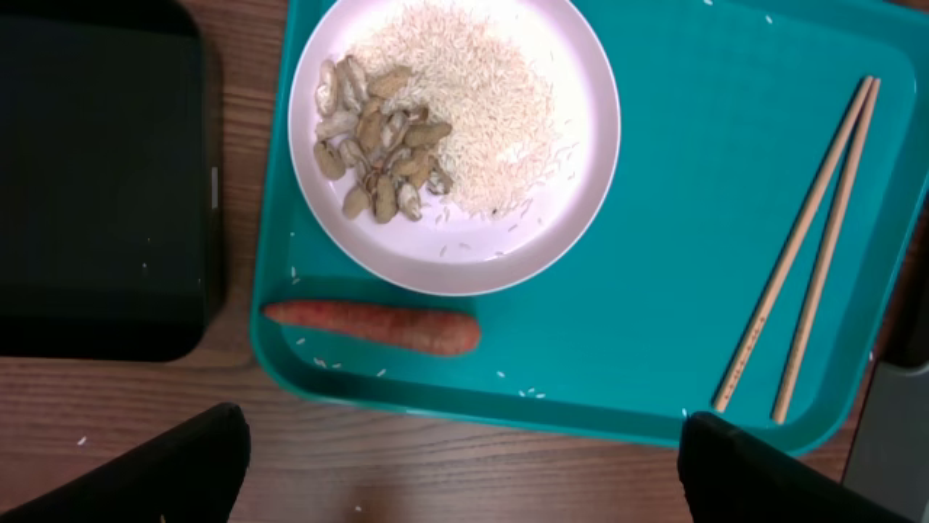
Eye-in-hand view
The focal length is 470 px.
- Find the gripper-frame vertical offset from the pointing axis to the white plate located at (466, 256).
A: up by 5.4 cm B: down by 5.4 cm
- B: down by 5.4 cm
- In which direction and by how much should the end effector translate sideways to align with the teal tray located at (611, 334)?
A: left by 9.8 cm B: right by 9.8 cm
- B: right by 9.8 cm
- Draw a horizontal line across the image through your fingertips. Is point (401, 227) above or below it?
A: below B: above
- B: above
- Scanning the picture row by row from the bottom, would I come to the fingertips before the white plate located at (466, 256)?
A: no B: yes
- B: yes
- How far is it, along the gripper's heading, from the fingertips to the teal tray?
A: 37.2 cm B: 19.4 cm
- B: 19.4 cm
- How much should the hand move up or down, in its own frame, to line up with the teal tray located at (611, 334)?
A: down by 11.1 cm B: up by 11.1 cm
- A: down by 11.1 cm
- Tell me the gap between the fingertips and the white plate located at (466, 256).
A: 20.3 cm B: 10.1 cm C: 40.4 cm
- A: 20.3 cm
